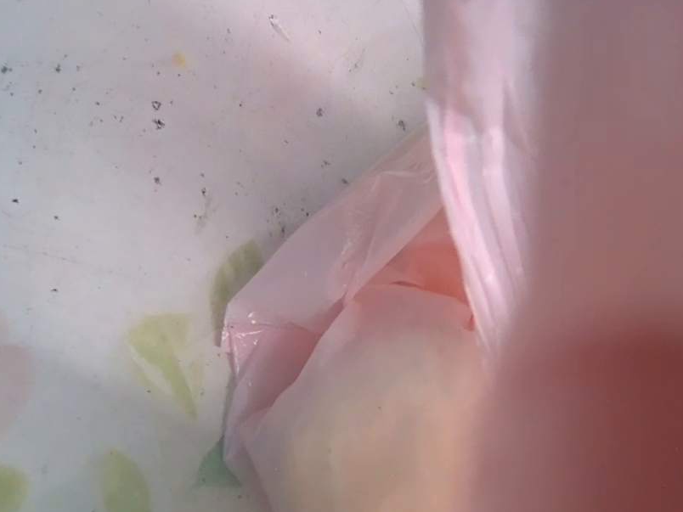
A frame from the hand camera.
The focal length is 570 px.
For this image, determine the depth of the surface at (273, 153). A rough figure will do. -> 23 cm
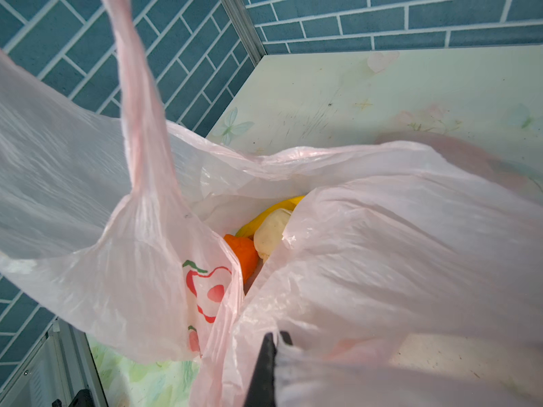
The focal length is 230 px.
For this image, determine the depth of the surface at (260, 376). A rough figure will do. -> 7 cm
